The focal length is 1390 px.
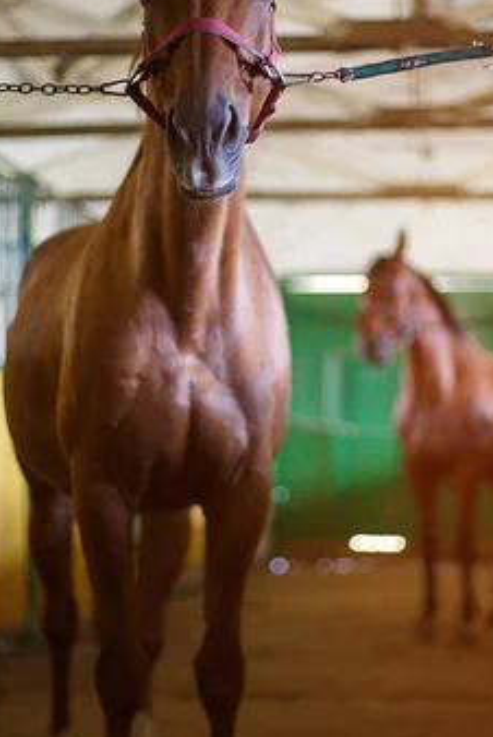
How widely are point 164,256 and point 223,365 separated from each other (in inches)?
11.4

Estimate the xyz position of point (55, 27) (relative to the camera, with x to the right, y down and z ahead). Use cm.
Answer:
(-151, -270, 1100)

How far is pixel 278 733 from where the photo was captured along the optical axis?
530 cm

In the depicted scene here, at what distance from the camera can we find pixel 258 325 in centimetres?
335

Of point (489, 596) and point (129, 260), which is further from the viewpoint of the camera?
point (489, 596)

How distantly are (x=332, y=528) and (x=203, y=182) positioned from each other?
1278cm

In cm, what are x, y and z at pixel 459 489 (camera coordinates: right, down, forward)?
(137, 78, 892)

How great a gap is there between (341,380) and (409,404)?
6197mm

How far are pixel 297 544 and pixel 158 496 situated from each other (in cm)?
1199

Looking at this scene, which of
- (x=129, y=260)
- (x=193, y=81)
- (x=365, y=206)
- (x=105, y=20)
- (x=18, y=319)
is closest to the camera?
(x=193, y=81)

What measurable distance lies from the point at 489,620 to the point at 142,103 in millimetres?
6549

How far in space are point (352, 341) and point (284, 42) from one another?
24.4 ft

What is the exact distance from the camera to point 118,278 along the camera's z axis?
3314 millimetres

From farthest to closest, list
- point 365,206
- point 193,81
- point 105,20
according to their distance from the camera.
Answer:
point 365,206 > point 105,20 > point 193,81

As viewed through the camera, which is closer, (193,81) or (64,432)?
(193,81)

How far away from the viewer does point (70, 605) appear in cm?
451

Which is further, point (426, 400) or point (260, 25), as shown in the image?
point (426, 400)

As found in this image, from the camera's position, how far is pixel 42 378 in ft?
13.2

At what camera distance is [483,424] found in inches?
355

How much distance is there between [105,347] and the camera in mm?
3232

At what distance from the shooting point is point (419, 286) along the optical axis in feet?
29.5

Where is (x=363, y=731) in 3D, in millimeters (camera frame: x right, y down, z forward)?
(448, 1394, 5331)

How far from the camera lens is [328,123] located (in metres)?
10.2
